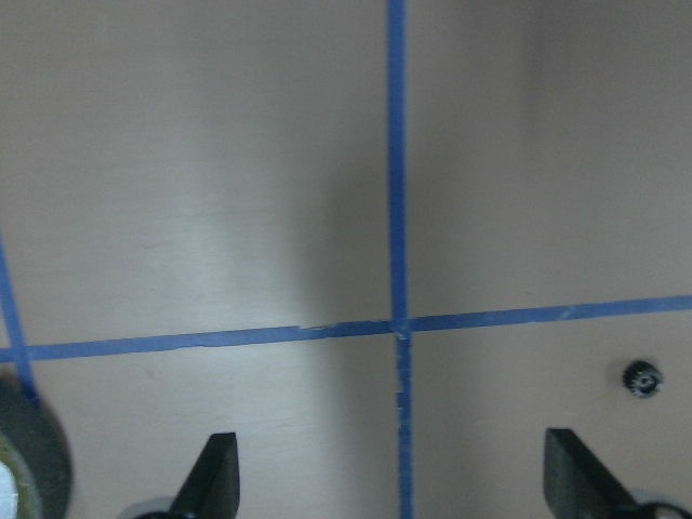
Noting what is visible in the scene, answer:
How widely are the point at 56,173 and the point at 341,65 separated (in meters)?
0.173

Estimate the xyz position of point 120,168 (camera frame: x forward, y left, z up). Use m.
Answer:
(0.287, 0.131, 0.054)

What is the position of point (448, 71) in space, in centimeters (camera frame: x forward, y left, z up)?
(27.8, -5.5, 10.5)

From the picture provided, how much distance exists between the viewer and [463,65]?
27.7 cm

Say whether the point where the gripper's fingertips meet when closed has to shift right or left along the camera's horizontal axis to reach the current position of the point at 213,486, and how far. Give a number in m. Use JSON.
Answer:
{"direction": "left", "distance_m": 0.045}

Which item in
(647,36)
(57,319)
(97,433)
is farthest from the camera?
(97,433)

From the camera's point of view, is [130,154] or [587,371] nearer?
[130,154]

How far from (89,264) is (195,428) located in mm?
126

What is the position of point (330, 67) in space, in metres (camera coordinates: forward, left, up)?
(0.276, 0.010, 0.107)

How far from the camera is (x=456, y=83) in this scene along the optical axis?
28.0 centimetres

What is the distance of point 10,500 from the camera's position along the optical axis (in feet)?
1.074

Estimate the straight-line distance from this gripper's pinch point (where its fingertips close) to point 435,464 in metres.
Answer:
0.206

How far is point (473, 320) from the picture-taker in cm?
31.7

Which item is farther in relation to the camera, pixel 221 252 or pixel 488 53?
pixel 221 252

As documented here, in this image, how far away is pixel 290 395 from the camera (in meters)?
0.327

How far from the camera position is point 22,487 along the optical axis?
318mm

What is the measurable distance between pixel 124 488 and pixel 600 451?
1.074 feet

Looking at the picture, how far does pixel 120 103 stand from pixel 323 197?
12.4cm

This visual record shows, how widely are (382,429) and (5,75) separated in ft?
1.006

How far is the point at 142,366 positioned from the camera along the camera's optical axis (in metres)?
0.319

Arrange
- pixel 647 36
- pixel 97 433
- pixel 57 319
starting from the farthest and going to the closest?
pixel 97 433
pixel 57 319
pixel 647 36

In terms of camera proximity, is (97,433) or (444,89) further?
(97,433)

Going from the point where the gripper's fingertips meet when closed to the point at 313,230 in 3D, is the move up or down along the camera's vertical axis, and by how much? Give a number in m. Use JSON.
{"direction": "up", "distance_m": 0.076}

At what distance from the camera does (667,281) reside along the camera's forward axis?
31.3 centimetres

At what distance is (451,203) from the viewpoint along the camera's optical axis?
0.297 m

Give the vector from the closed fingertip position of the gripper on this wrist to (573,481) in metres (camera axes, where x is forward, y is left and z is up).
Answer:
(-0.035, -0.044, 0.002)

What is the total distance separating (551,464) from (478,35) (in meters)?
0.225
